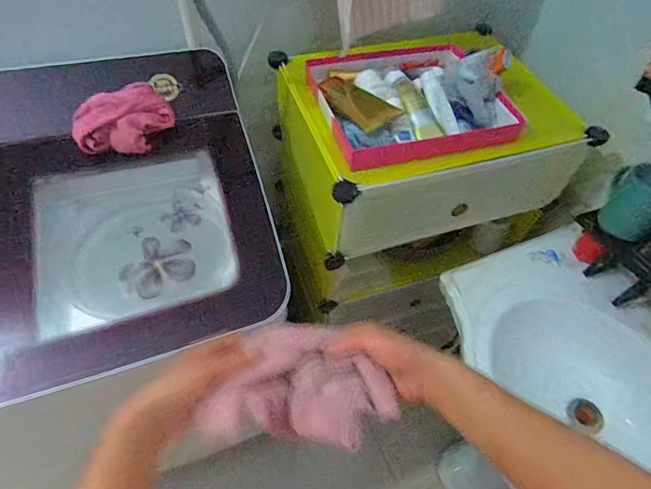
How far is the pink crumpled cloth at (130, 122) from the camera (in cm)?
64.5
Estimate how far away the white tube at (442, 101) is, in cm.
71.4
